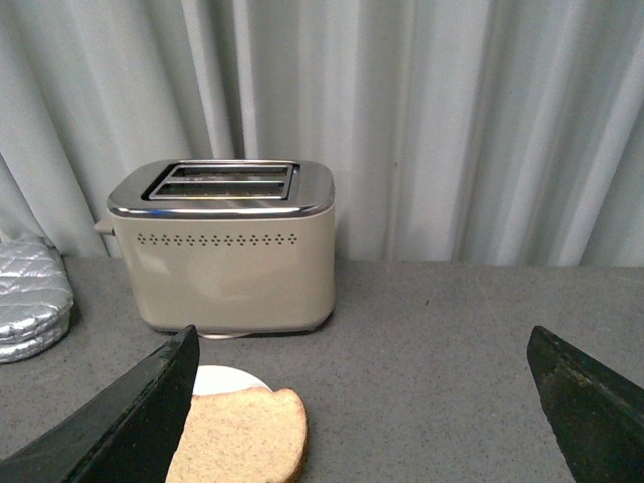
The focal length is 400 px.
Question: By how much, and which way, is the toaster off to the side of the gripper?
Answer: For the toaster: 11.0 centimeters left.

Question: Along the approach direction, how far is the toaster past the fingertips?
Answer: About 29.4 centimeters.

